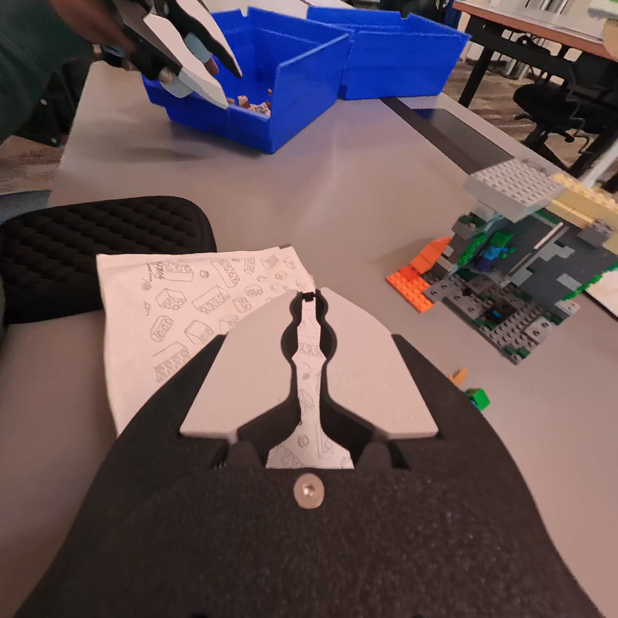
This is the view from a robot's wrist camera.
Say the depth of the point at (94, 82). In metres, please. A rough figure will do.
Around 0.47 m

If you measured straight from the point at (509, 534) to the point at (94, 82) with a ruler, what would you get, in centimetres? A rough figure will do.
Around 75 cm

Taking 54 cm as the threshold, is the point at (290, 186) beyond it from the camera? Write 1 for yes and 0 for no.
0

